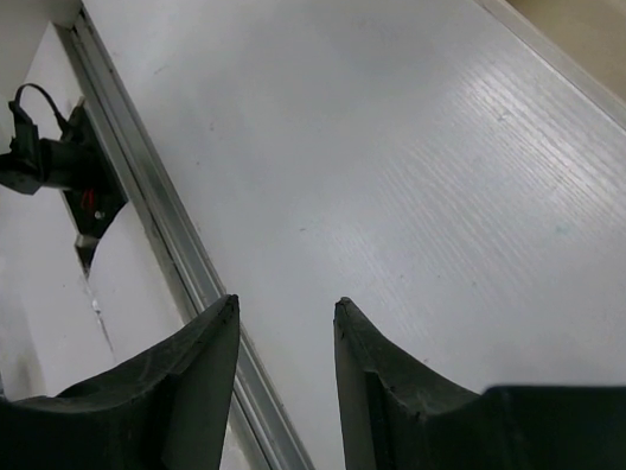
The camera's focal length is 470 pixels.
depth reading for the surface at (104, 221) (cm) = 58.5
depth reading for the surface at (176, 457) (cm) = 7.8
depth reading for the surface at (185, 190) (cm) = 49.9
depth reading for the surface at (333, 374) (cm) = 36.4
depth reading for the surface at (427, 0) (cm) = 33.5
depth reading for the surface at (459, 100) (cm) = 31.5
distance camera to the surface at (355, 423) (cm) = 8.8
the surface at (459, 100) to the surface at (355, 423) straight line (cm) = 27.5
